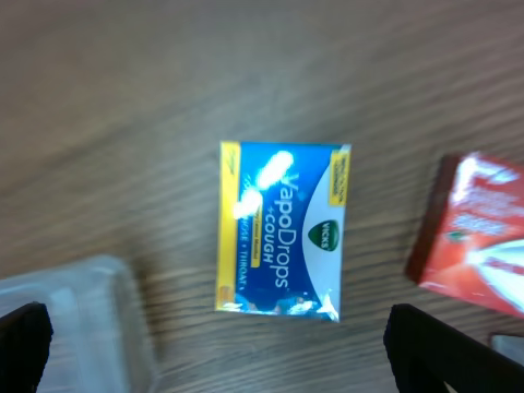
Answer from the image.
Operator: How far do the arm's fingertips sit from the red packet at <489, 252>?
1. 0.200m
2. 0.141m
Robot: 1.
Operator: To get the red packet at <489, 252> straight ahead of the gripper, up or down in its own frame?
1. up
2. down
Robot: 2.
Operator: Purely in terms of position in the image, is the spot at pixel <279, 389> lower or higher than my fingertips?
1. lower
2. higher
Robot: 1.
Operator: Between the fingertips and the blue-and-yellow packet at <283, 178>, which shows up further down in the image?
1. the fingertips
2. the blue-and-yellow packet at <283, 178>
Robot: 1.
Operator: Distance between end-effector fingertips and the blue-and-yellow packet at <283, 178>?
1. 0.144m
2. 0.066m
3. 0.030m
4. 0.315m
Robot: 1.
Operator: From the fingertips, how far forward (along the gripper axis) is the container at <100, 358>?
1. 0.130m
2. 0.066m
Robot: 1.
